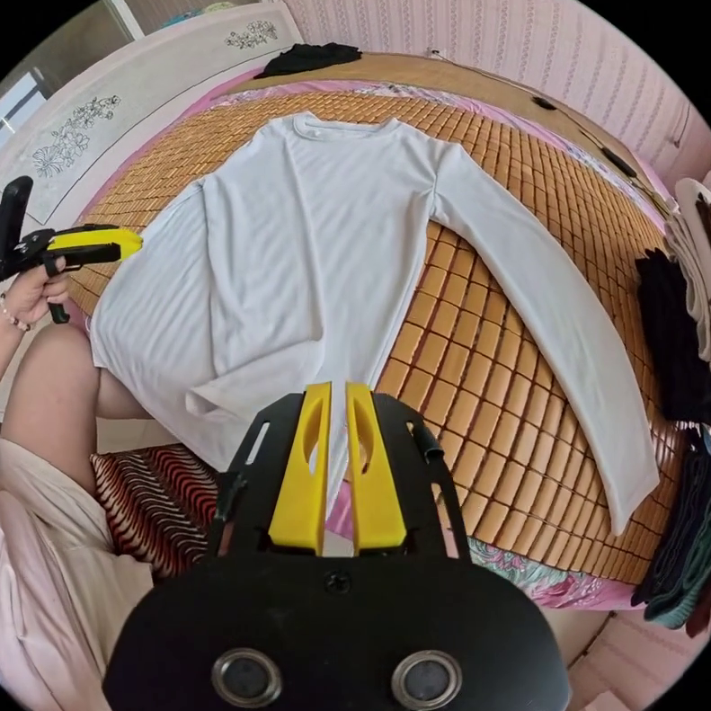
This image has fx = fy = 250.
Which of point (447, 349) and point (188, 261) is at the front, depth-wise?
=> point (447, 349)
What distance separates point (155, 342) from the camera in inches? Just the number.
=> 11.8
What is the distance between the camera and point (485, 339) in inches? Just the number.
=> 10.8
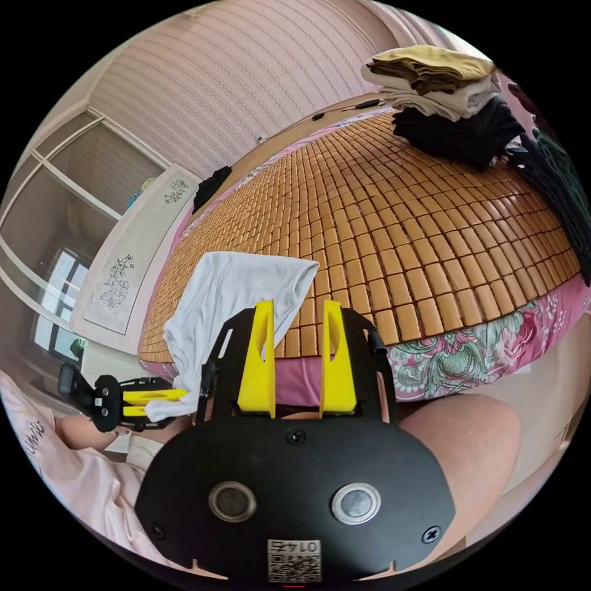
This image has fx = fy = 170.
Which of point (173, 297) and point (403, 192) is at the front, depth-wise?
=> point (403, 192)
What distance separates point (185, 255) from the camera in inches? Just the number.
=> 34.6
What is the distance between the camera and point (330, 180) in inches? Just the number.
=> 15.7
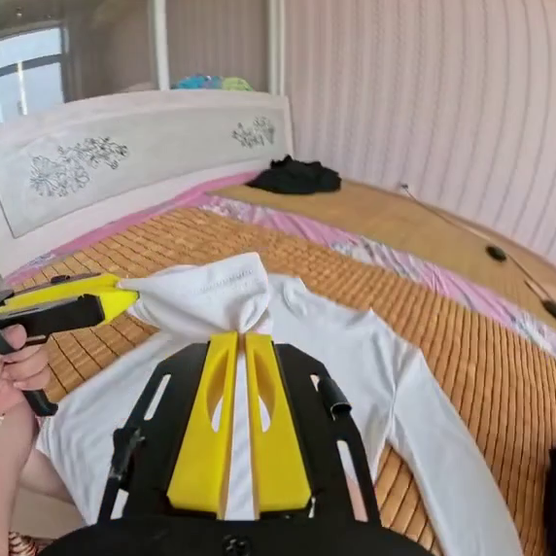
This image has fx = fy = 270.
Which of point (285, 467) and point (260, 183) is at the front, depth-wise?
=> point (285, 467)
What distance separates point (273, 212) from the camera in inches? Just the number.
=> 51.8
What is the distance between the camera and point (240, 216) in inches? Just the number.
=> 49.1
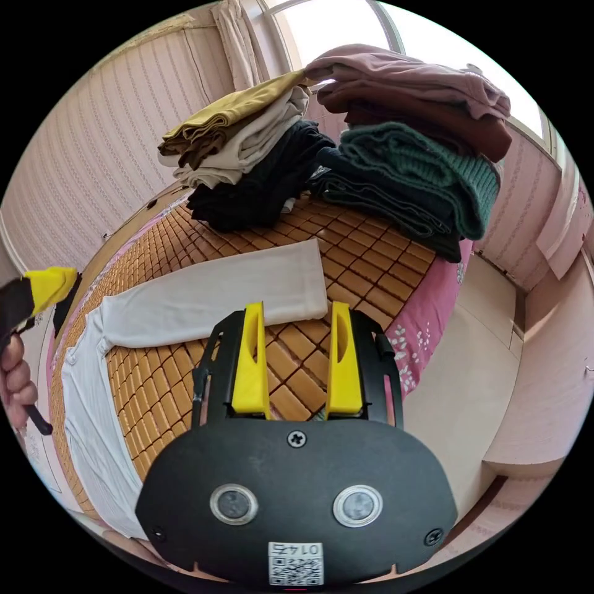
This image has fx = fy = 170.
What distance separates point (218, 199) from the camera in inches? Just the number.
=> 15.2
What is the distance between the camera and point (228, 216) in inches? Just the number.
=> 15.8
